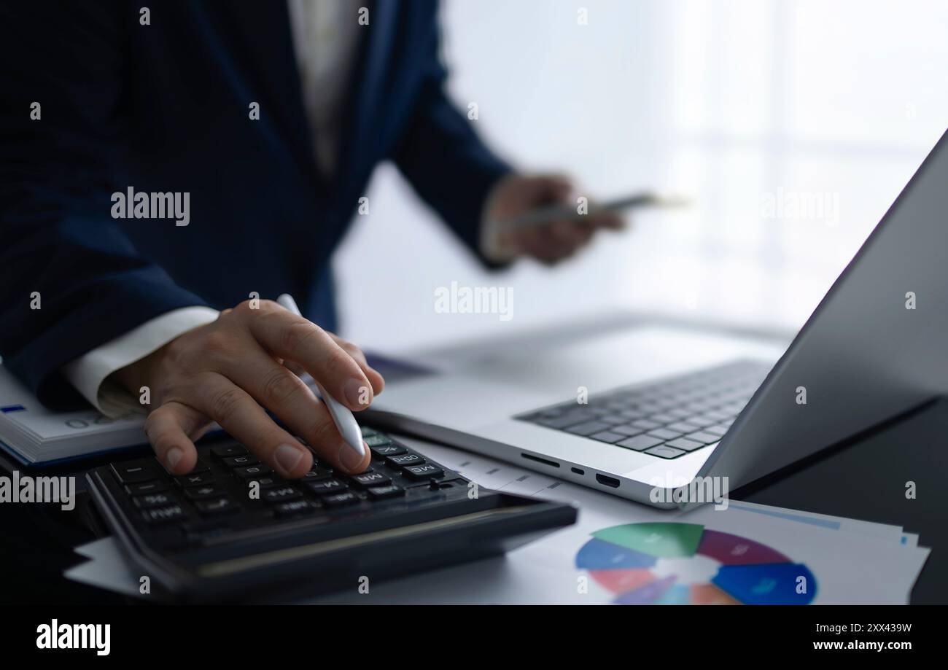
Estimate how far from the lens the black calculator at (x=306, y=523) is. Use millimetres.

476 mm.

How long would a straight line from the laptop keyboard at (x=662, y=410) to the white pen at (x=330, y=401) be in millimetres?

176 mm.

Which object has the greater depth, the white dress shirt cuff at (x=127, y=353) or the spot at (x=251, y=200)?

The spot at (x=251, y=200).

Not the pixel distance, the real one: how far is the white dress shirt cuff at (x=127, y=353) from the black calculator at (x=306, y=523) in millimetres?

186 mm.

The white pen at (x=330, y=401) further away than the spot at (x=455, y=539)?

Yes.

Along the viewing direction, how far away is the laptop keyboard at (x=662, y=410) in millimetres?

638 mm.

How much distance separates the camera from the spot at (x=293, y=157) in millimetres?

892 mm.

